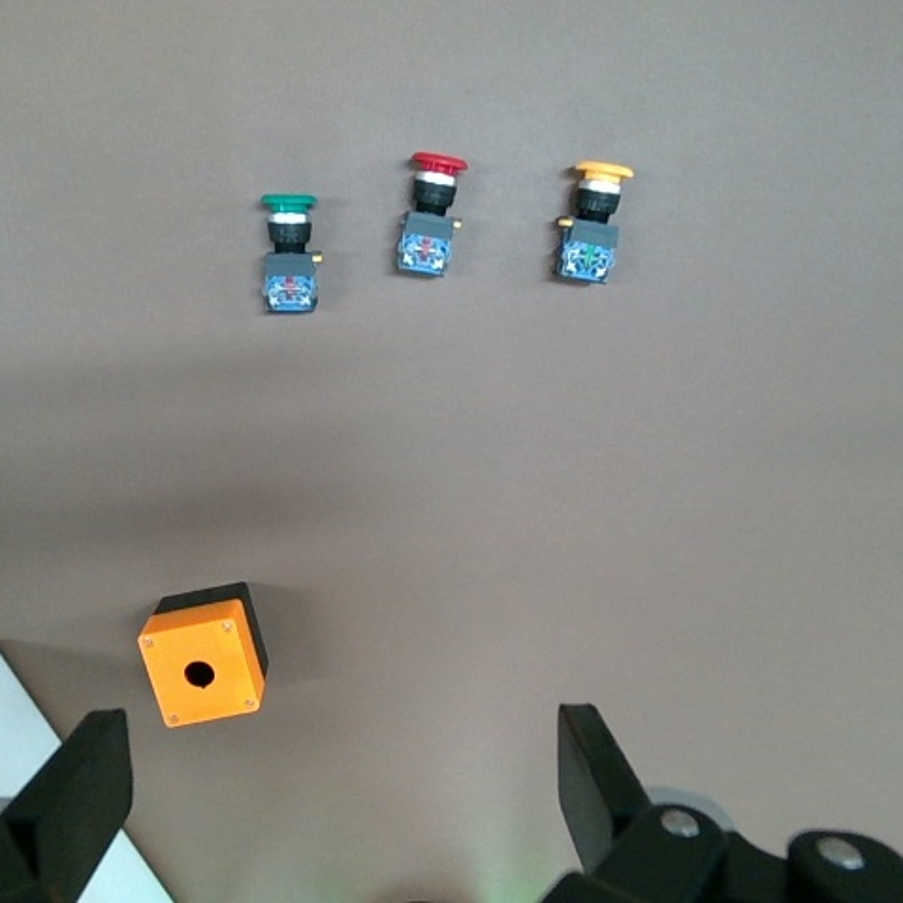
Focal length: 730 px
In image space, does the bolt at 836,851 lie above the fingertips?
No.
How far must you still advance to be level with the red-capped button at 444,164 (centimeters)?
About 33.9cm.
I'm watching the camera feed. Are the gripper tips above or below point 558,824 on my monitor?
Above.
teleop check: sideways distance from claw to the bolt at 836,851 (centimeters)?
6.9cm to the right.
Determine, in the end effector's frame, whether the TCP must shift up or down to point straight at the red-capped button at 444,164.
Up.
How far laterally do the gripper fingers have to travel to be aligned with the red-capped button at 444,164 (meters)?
0.049m to the right.
